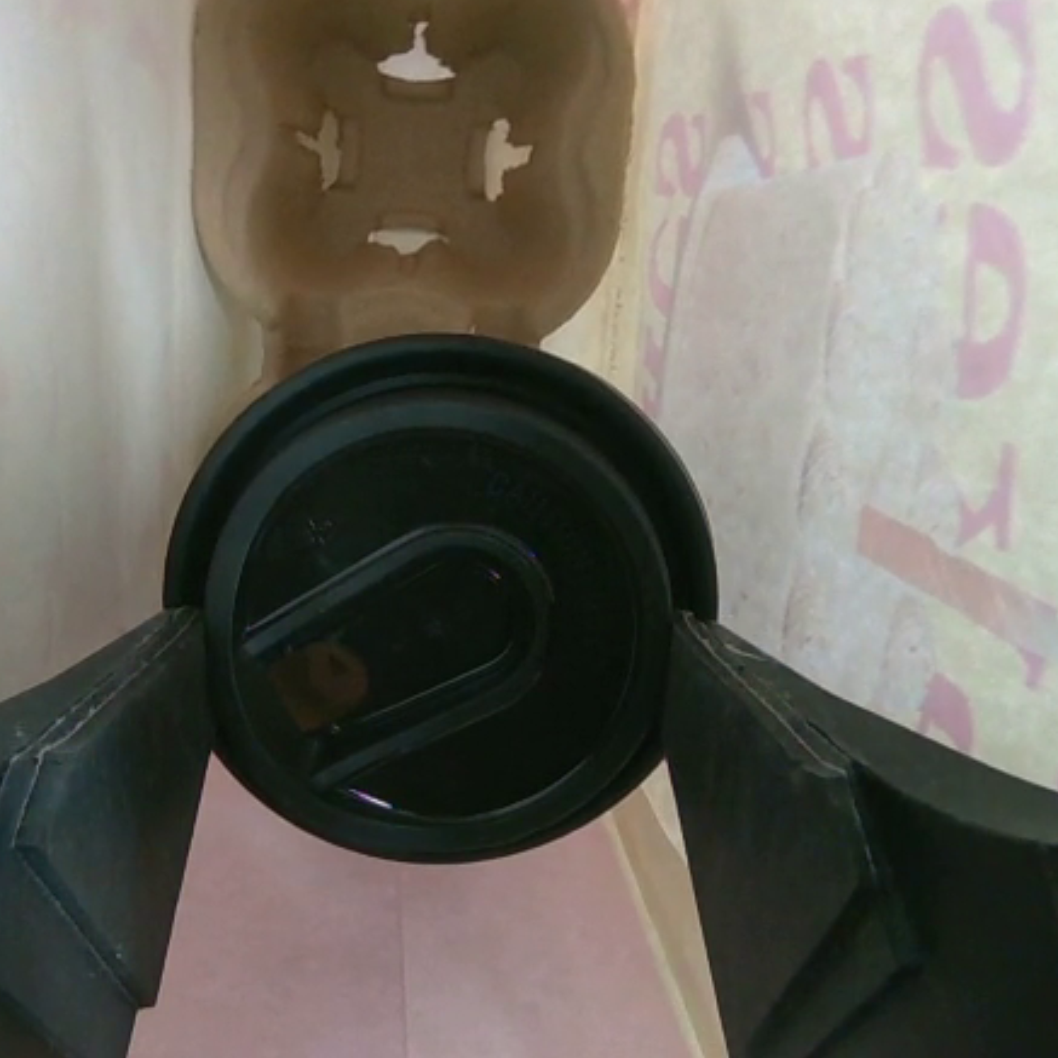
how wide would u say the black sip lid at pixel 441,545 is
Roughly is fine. 0.08 m wide.
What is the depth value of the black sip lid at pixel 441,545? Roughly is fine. Somewhere near 0.14 m.
